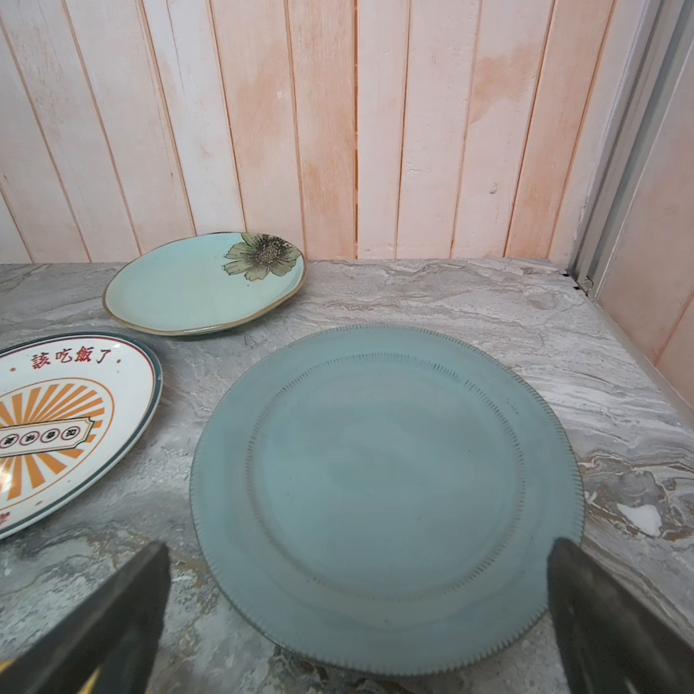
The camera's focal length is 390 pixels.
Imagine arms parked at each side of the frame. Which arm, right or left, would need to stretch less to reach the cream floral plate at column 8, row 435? Left.
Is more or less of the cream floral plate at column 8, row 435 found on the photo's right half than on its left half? Less.
